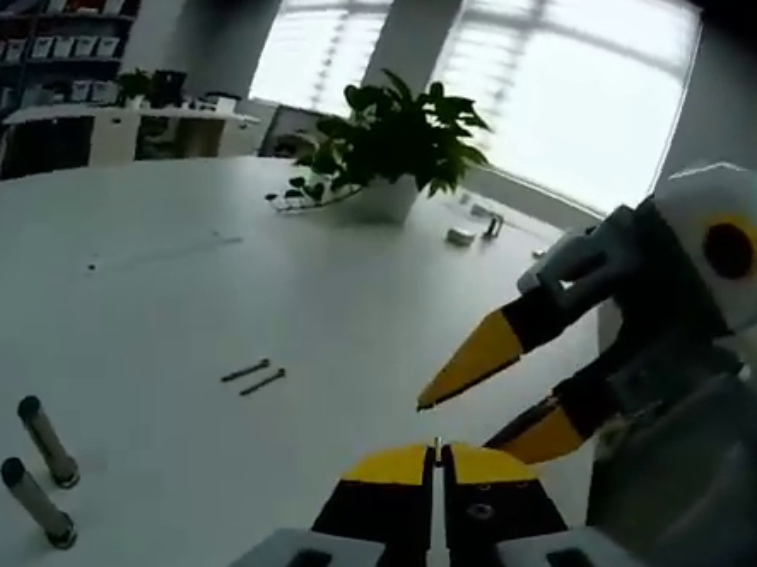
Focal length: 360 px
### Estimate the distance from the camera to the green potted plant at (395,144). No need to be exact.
The picture puts the green potted plant at (395,144) at a depth of 77cm.

